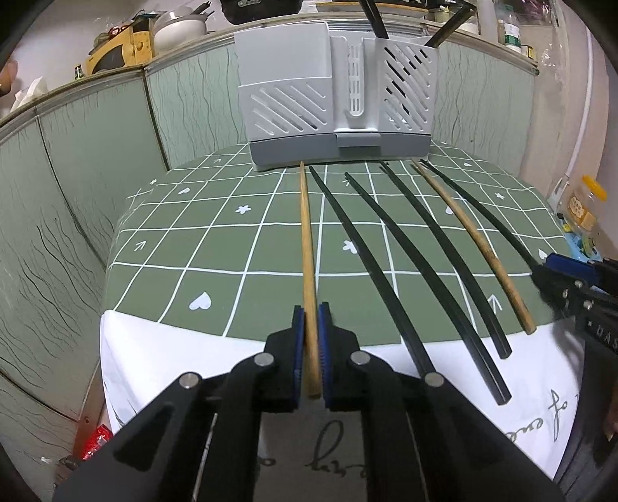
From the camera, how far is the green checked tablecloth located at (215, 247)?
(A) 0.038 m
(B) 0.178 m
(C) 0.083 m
(B) 0.178 m
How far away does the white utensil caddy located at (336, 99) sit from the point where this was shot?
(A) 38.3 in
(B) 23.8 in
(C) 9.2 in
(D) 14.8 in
(C) 9.2 in
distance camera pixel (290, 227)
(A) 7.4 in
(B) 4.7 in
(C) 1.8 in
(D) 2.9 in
(A) 7.4 in
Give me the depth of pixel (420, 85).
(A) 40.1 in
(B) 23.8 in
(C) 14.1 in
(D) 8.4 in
(D) 8.4 in
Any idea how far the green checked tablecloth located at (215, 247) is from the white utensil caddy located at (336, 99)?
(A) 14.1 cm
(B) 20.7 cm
(B) 20.7 cm
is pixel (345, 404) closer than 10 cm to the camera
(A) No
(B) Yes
(B) Yes
